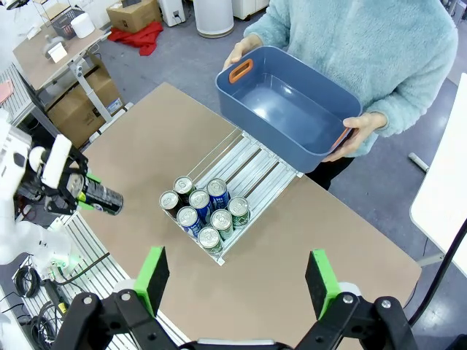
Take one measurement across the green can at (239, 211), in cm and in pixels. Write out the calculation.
Real span ≈ 4.4 cm
Endpoints: (231, 214), (249, 209)
Apparent span = √((249 − 231)² + (214 − 209)²) = 19 px
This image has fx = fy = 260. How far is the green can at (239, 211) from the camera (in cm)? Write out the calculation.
Depth = focal length × real span / apparent span = 260 × 4.4 / 19 = 60.2 cm
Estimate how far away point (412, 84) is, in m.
0.508
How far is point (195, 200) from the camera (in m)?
0.644
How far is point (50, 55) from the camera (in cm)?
129.7
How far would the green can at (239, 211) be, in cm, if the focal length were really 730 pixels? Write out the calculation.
Depth = focal length × real span / apparent span = 730 × 4.4 / 19 = 169.1 cm
